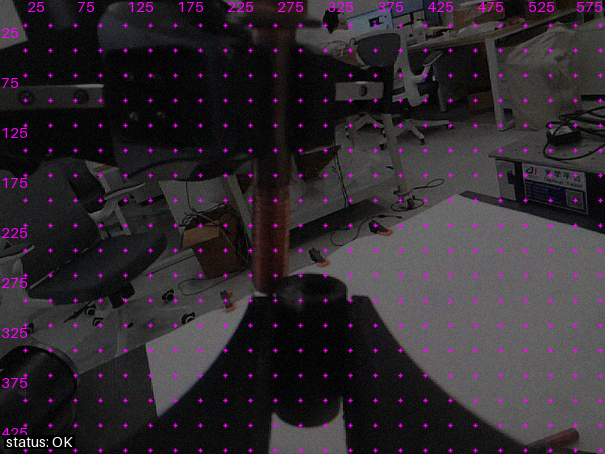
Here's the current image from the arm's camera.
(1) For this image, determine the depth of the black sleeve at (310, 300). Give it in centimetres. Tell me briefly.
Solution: Looks like 10.2 centimetres.
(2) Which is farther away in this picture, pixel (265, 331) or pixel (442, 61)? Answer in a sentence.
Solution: Pixel (442, 61) is further.
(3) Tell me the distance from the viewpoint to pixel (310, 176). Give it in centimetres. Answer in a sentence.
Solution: I'd say 311.9 centimetres.
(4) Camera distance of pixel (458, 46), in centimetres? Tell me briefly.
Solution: Maybe 438.9 centimetres.
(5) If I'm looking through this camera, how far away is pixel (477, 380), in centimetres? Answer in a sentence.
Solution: The depth is 44.7 centimetres.
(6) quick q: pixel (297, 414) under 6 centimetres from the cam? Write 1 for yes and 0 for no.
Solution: 0
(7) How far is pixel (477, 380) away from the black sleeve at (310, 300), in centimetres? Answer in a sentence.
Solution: I get 41.0 centimetres.
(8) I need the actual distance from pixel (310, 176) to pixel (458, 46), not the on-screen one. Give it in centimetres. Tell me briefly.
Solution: Best guess: 230.9 centimetres.
